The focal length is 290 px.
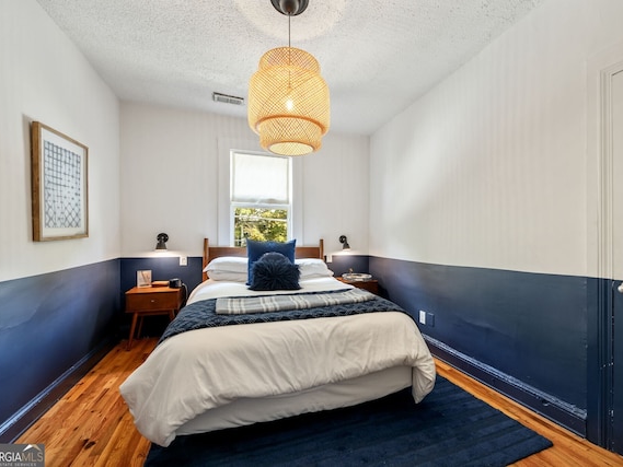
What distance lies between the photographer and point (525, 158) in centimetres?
196

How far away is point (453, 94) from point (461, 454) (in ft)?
9.01

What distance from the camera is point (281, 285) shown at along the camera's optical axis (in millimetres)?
2777

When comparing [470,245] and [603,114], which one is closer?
[603,114]

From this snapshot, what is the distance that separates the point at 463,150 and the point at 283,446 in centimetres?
258

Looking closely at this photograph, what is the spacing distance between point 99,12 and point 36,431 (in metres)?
2.70

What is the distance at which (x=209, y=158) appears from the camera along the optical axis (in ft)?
12.0

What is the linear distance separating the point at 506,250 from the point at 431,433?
4.45 ft

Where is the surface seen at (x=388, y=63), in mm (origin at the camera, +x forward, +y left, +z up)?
(2513, -678, 1486)

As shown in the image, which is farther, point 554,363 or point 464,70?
point 464,70

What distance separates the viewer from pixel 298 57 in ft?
6.16

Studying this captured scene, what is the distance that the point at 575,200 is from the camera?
5.48 feet

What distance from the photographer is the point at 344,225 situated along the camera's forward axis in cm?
414

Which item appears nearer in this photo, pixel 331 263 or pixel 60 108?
pixel 60 108

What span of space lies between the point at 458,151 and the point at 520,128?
0.58m

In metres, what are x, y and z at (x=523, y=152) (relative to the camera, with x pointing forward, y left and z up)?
(1.97, -1.50, 0.57)

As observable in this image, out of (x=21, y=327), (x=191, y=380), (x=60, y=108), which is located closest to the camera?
(x=191, y=380)

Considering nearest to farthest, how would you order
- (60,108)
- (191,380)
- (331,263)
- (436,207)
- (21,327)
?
(191,380) → (21,327) → (60,108) → (436,207) → (331,263)

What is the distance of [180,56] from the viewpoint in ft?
8.26

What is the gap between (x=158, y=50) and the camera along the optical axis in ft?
8.05

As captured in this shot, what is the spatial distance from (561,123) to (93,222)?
12.2 ft

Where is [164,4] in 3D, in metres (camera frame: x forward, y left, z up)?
(1.96, 0.96, 1.51)

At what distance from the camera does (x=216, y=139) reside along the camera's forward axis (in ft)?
12.0
